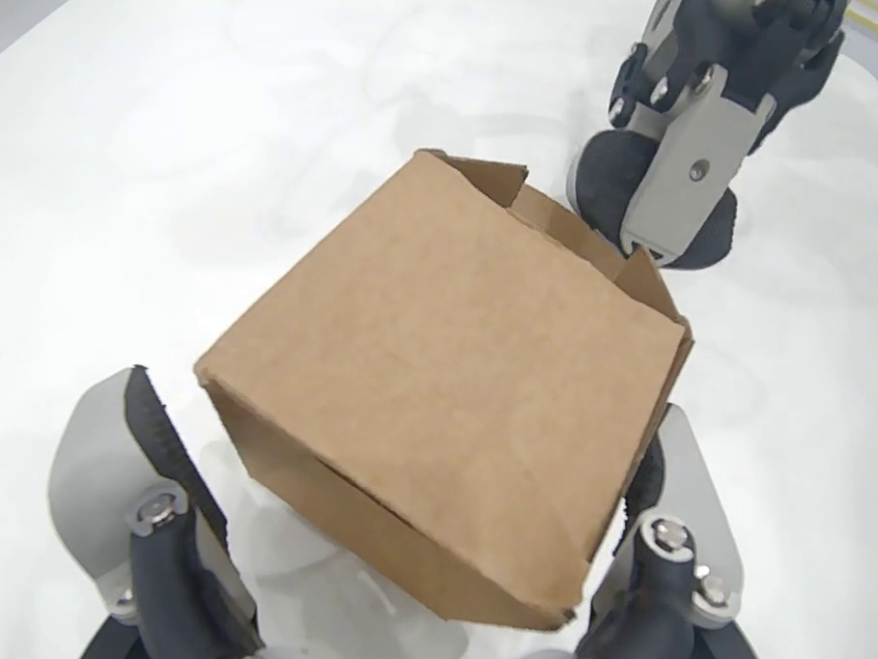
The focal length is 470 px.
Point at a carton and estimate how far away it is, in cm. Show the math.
Location: (450, 387)
Opposite edges: (300, 260), (622, 490)
Apparent size = √((622 - 300)² + (490 - 260)²) = 396 px
True size ≈ 8.6 cm
Depth = focal length · true size / apparent size = 470 · 8.6 / 396 = 10.2 cm
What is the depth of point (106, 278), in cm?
17.1
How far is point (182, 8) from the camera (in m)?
0.24
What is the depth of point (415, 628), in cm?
14.5
